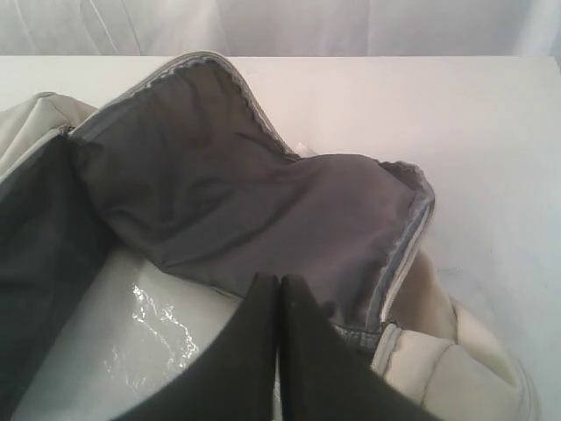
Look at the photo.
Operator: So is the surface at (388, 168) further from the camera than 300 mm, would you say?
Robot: Yes.
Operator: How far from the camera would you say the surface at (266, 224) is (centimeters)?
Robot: 37.9 cm.
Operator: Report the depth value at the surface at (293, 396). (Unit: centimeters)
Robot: 7.2 cm.
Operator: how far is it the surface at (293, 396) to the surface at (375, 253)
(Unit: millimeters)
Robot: 258 mm.
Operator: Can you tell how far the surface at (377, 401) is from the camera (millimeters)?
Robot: 64 mm.
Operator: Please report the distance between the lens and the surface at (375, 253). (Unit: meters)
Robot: 0.320 m.
